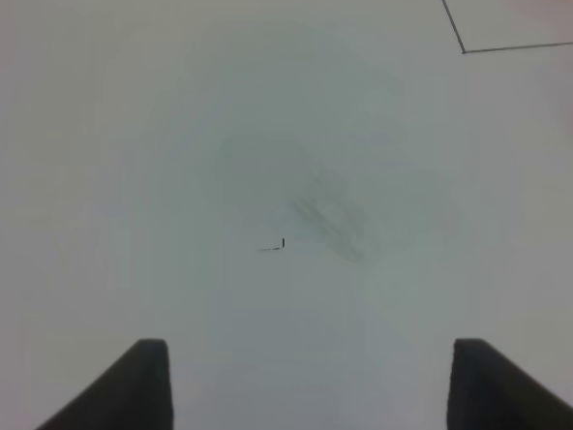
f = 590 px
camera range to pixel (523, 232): 41 cm.
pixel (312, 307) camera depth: 38 cm.
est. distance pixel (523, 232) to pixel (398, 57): 19 cm.
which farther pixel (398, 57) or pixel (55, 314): Pixel (398, 57).
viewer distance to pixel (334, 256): 40 cm.
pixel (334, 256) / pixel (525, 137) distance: 18 cm.
